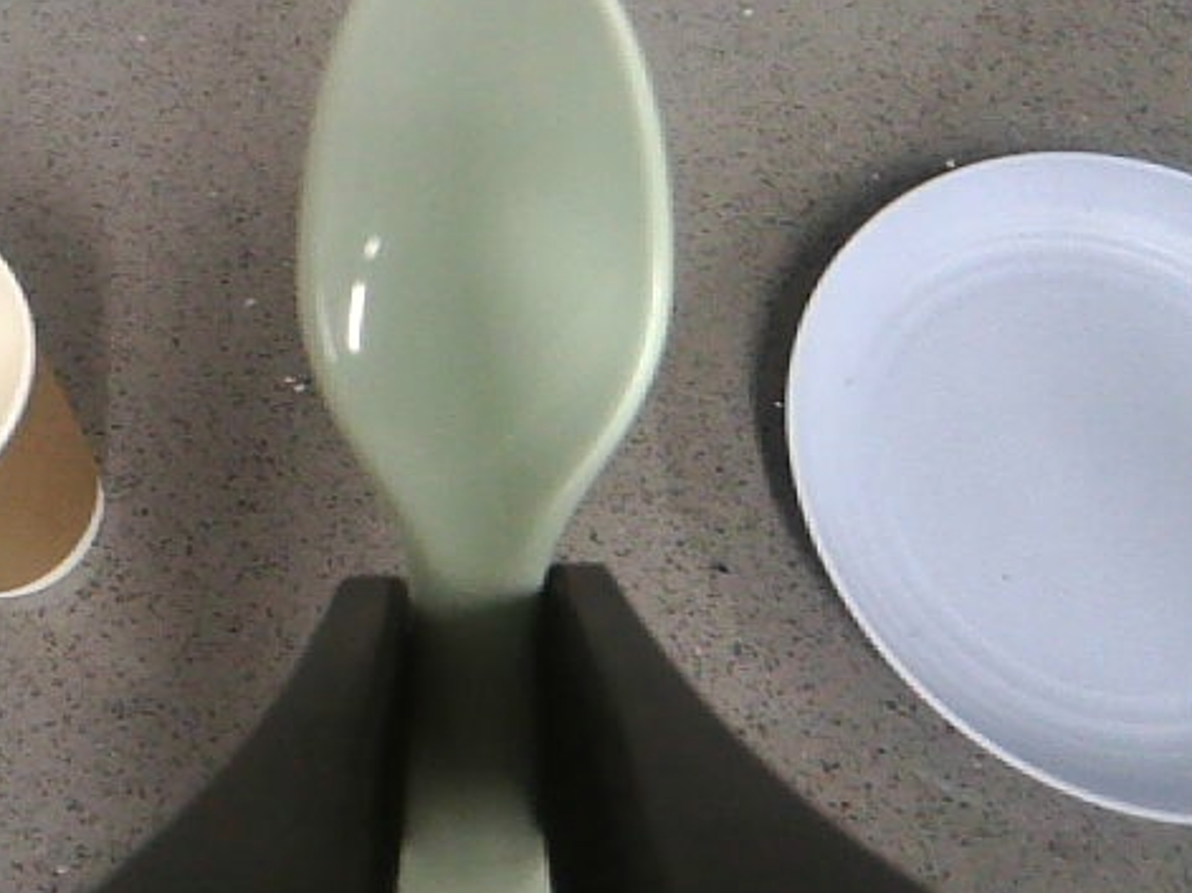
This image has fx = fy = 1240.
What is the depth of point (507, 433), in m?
0.12
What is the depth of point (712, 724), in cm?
8.8
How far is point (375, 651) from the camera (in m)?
0.10
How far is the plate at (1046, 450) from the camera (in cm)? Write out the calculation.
Real span ≈ 21.4 cm
Opposite edges: (1046, 155), (1046, 780)
Span in the image = 780 - 155 = 625 px
Depth = focal length × real span / span in the image = 1240 × 21.4 / 625 = 42.5 cm
